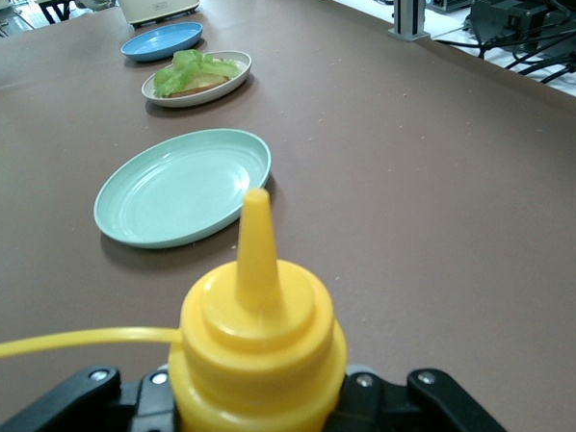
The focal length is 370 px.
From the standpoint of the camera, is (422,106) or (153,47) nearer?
(422,106)

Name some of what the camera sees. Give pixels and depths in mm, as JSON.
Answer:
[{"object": "bottle", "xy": [259, 354], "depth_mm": 89}]

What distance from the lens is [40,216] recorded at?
18.09 inches

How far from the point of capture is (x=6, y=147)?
63.8 centimetres

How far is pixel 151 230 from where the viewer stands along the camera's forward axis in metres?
0.385

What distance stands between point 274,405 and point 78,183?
50.3 centimetres

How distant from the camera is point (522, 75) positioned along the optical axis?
1.603ft

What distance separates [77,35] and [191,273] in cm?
125.5

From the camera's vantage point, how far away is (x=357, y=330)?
26.6 cm

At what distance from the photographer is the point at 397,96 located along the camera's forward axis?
0.510 metres

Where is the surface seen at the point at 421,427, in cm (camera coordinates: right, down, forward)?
(3.7, 5.9, 10.2)

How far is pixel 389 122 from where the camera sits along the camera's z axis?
1.524 ft

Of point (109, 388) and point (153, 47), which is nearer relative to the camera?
point (109, 388)

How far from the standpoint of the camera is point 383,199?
362 mm

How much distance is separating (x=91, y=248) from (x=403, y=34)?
611 mm

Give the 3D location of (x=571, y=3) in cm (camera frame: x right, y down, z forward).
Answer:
(39.0, -29.3, 49.5)

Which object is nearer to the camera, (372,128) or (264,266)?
(264,266)

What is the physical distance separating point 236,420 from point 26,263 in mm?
404
